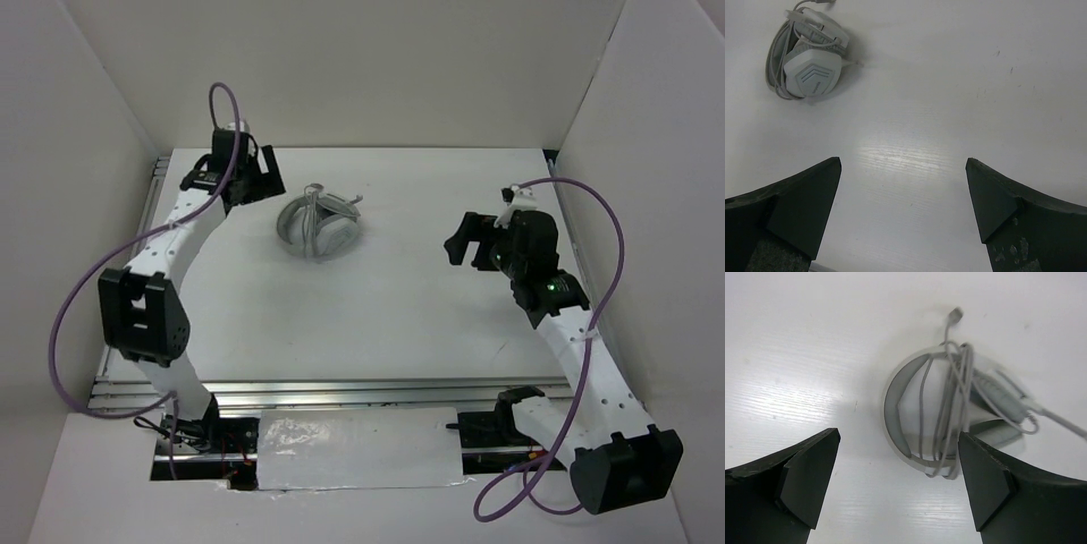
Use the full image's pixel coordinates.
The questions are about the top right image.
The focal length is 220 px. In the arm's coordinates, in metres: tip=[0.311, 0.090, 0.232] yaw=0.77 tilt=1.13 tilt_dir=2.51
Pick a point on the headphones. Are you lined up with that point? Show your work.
Headphones: pixel (810, 73)
Spot straight below the gripper: (954, 176)
Error right in the image ~ -0.226 m
Error up in the image ~ 0.170 m
Image right, in the arm's axes = (cos(yaw), sin(yaw)) = (cos(0.77), sin(0.77)) = (0.718, 0.696)
Image up, in the arm's axes = (-sin(yaw), cos(yaw)) = (-0.696, 0.718)
Move = error right * image right + error up * image up = -0.226 * (0.718, 0.696) + 0.170 * (-0.696, 0.718) = (-0.281, -0.035) m
Goal = tip + move = (0.311, 0.090) + (-0.281, -0.035) = (0.030, 0.055) m
Length of the move = sqrt((-0.281)**2 + (-0.035)**2) = 0.283 m
Lined up (within 0.02 m)? 0.283 >= 0.02, so no
